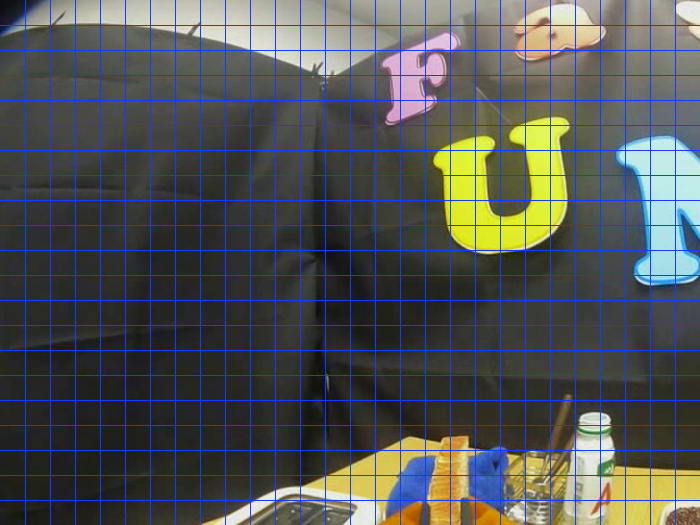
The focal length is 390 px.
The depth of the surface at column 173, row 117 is 0.929 m.
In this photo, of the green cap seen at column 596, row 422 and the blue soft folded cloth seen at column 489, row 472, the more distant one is the blue soft folded cloth.
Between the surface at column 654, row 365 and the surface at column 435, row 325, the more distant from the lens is the surface at column 435, row 325.
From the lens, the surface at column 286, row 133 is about 1.175 m away.
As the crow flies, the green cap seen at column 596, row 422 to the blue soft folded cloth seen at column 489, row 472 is 0.231 m.
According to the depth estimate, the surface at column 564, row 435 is 0.541 m from the camera.
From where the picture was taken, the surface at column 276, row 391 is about 0.995 m away.
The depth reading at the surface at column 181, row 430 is 0.800 m.
